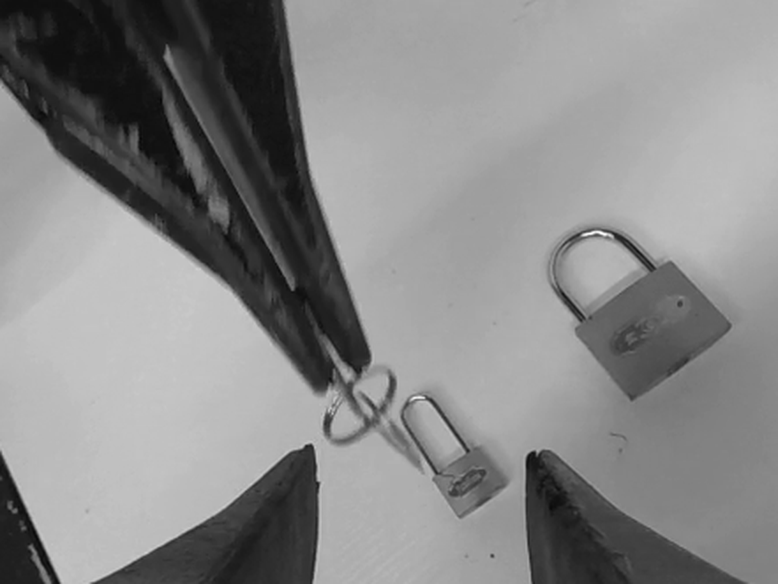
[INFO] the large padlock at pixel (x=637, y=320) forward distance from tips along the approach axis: 20.6 cm.
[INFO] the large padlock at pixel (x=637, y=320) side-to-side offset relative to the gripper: Right 11.6 cm.
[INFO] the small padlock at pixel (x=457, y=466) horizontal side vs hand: Right.
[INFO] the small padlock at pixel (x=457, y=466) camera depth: 41.5 cm.
